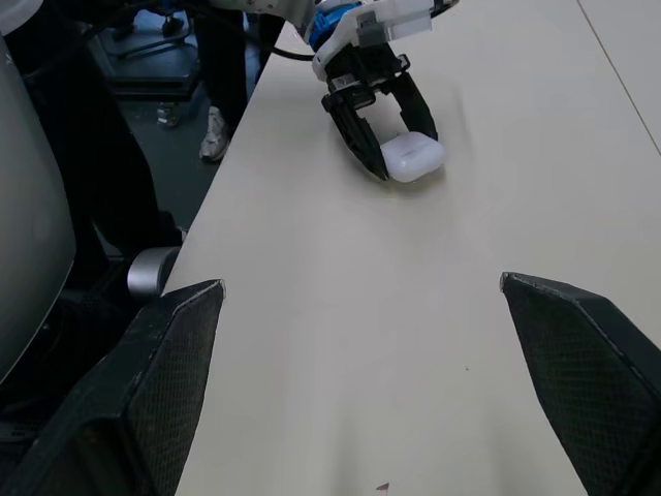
[request] From where this photo was taken, how far away is point x=529, y=300?
[reply] 9.1 cm.
[request] Say the depth of point x=594, y=58.
[reply] 44.1 cm.
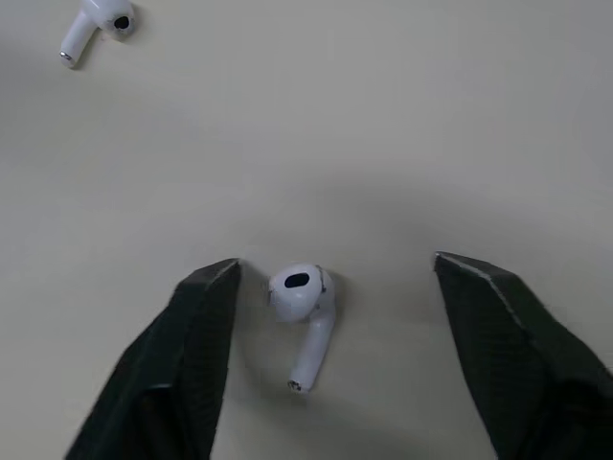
[request] From where this photo was taken, how far away is point x=339, y=307?
[reply] 9.9 cm.
[request] Say the depth of point x=423, y=317.
[reply] 9.7 cm.
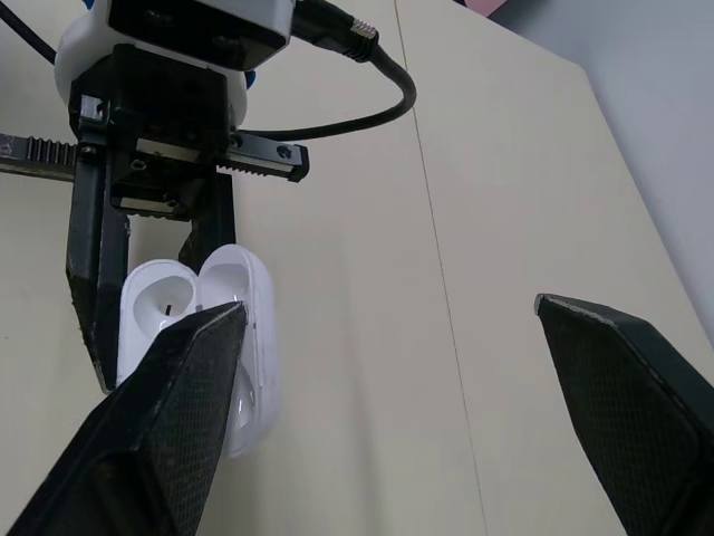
[request] From where this photo was taken, how far away is point x=398, y=476?
[reply] 27.3 cm.
[request] Say the depth of point x=413, y=290.
[reply] 34.6 cm.
